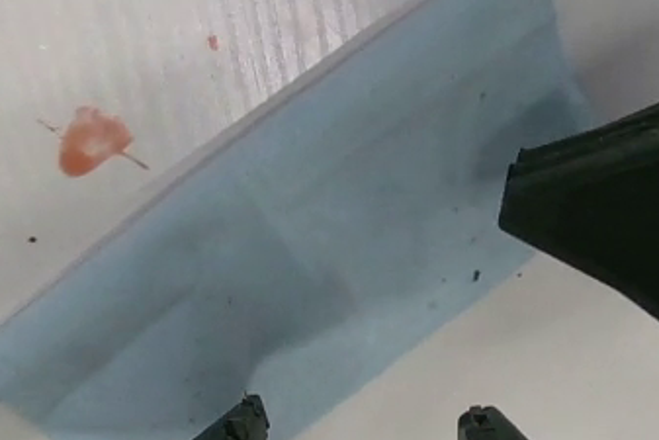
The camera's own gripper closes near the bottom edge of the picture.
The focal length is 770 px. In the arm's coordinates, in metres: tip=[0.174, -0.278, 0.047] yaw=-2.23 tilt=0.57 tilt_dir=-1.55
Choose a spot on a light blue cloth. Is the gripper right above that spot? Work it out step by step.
Light blue cloth: pixel (337, 233)
Spot straight below the gripper: (308, 345)
Error right in the picture ≈ 0.008 m
Error up in the picture ≈ 0.027 m
Picture right, in the arm's axes = (cos(yaw), sin(yaw)) = (cos(-2.23), sin(-2.23)) = (-0.612, -0.790)
Picture up, in the arm's axes = (-sin(yaw), cos(yaw)) = (0.790, -0.612)
Move = error right × picture right + error up × picture up = 0.008 × (-0.612, -0.790) + 0.027 × (0.790, -0.612) = (0.016, -0.023) m
Goal = tip + move = (0.174, -0.278) + (0.016, -0.023) = (0.190, -0.301) m
Distance to move = √(0.016² + (-0.023)²) = 0.028 m
Lined up (within 0.02 m)? 0.028 ≥ 0.02, so no
